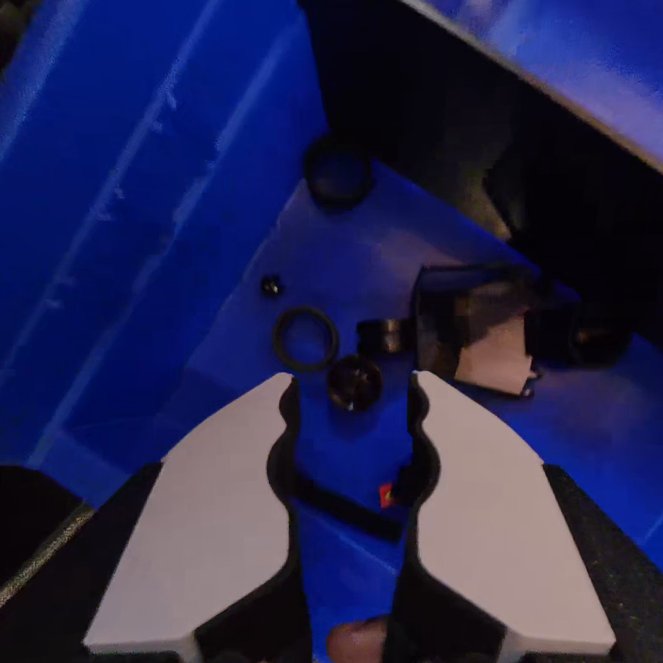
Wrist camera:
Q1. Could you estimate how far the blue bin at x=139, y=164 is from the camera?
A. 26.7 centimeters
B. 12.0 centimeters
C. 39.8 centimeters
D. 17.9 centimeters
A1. B. 12.0 centimeters

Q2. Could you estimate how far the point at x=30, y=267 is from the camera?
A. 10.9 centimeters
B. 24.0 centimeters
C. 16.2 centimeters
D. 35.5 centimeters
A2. A. 10.9 centimeters

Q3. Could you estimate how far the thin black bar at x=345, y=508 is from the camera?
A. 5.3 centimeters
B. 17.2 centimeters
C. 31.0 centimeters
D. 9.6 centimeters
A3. B. 17.2 centimeters

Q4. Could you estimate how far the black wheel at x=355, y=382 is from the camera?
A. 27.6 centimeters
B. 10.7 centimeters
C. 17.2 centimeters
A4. C. 17.2 centimeters

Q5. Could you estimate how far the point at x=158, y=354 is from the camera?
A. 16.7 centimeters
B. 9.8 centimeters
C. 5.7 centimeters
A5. A. 16.7 centimeters

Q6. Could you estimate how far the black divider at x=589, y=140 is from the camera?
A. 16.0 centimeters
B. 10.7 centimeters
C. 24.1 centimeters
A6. B. 10.7 centimeters

